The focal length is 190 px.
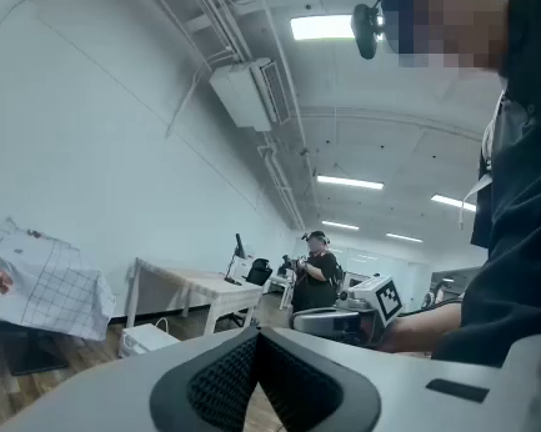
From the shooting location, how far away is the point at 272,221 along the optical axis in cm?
523.5

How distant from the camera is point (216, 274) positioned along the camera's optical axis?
2092 mm

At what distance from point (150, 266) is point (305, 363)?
181.9 centimetres

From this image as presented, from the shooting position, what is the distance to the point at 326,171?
4605 mm

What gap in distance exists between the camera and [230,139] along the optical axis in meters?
2.847

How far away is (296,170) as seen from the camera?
5.017 metres

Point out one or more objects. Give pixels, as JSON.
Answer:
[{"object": "tablecloth", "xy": [45, 281]}]

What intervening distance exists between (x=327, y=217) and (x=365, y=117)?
4.284 meters

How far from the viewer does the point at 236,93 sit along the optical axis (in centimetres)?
205.1

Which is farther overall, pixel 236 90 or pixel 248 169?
pixel 248 169

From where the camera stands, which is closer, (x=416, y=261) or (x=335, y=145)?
(x=335, y=145)

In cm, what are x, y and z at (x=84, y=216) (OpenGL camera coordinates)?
(-148.4, 2.7, -111.4)

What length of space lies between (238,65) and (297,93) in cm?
106.6

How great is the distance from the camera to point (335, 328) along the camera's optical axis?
250 millimetres

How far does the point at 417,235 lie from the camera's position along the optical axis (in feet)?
17.910

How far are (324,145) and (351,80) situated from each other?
5.270ft

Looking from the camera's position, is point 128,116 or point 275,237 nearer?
point 128,116

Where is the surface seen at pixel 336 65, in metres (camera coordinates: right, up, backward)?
(0.847, 1.887, -2.003)
